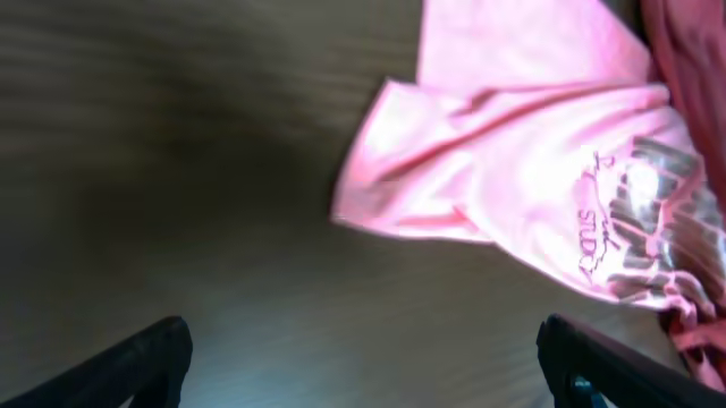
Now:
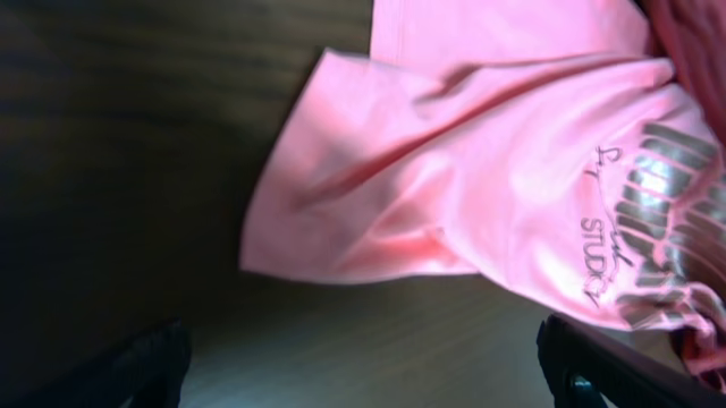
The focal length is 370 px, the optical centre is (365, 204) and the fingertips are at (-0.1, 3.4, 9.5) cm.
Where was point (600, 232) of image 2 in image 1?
[593, 221]
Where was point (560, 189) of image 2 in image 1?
[560, 186]
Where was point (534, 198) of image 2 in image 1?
[538, 191]
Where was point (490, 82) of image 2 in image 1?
[506, 102]
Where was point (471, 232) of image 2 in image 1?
[488, 212]
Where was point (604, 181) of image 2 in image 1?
[599, 182]
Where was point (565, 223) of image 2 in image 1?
[564, 212]
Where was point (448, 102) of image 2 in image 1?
[473, 117]
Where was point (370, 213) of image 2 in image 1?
[414, 191]
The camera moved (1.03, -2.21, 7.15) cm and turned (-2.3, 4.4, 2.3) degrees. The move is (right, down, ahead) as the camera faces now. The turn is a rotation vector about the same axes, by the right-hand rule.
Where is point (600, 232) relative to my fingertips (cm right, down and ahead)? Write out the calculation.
Match in image 1: (593, 221)
Lens distortion: small
Corrected for the turn = (593, 221) rotated by (2.3, -4.4, -2.3) degrees = (556, 198)
Parallax in x = 556 - 600 = -44 px
Pixels from centre = 556 - 365 = 191 px
Depth = (focal length * move right - pixels from centre * move ahead) / parallax = (370 * 1.03 - 191 * 7.15) / (-44) = (381.1 - 1365.65) / (-44) = -984.55 / (-44) = 22.4 cm
Right of the camera = (x - centre x) * depth / focal length = (600 - 365) * 22.4 / 370 = 14.2 cm
Down from the camera = (y - centre y) * depth / focal length = (232 - 204) * 22.4 / 370 = 1.7 cm
From the fingertips = (right, down, depth) - fingertips = (14.2, 1.7, 22.4) - (-0.1, 3.4, 9.5) = (14.3, -1.7, 12.9) cm
Would the fingertips close on that exact spot? no
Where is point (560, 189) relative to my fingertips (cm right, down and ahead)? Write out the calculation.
Match in image 1: (560, 186)
Lens distortion: small
Corrected for the turn = (560, 186) rotated by (2.3, -4.4, -2.3) degrees = (524, 165)
Parallax in x = 524 - 560 = -36 px
Pixels from centre = 524 - 365 = 159 px
Depth = (focal length * move right - pixels from centre * move ahead) / parallax = (370 * 1.03 - 159 * 7.15) / (-36) = (381.1 - 1136.85) / (-36) = -755.75 / (-36) = 21.0 cm
Right of the camera = (x - centre x) * depth / focal length = (560 - 365) * 21.0 / 370 = 11.1 cm
Down from the camera = (y - centre y) * depth / focal length = (189 - 204) * 21.0 / 370 = -0.9 cm
From the fingertips = (right, down, depth) - fingertips = (11.1, -0.9, 21.0) - (-0.1, 3.4, 9.5) = (11.2, -4.3, 11.5) cm
Would the fingertips close on that exact spot? no
